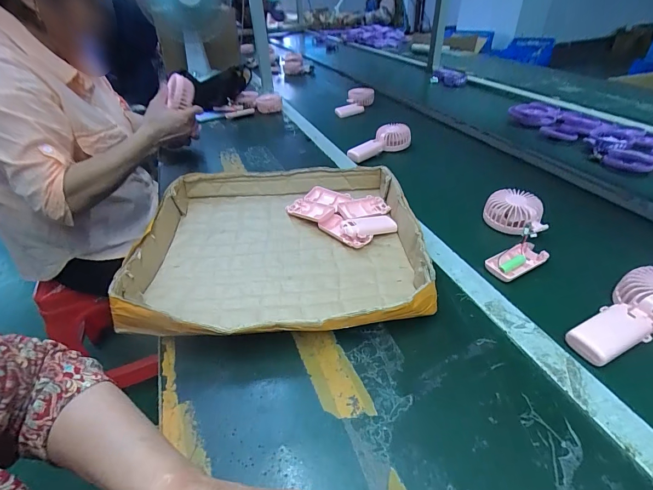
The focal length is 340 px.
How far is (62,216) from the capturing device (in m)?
0.638

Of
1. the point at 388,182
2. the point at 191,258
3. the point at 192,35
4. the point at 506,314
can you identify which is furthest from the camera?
the point at 192,35

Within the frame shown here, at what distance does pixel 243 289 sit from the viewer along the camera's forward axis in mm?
487

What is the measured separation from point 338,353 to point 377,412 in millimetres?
81

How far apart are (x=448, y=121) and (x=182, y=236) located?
32.91 inches

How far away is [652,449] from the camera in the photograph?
0.304m

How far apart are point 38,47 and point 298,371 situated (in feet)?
2.640

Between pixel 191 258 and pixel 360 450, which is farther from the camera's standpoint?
pixel 191 258

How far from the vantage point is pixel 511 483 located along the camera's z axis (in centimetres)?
29.4

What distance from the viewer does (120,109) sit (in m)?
0.917

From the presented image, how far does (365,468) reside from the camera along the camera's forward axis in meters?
0.307

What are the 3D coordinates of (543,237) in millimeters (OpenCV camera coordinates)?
(358, -12, 559)

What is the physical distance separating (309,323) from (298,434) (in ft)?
0.356

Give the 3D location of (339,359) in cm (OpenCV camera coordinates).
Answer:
(1.5, 13.3, 39.4)

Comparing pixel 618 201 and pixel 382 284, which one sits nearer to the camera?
pixel 382 284

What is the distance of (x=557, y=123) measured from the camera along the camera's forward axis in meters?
0.993

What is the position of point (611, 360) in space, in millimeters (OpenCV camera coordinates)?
(312, 126, 370)

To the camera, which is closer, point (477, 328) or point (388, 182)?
point (477, 328)

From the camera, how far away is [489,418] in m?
0.338

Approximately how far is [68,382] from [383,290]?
0.350 metres

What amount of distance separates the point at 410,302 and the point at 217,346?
236 millimetres

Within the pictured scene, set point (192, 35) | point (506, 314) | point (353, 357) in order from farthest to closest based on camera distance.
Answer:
point (192, 35)
point (506, 314)
point (353, 357)

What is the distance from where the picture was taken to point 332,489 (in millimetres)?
295
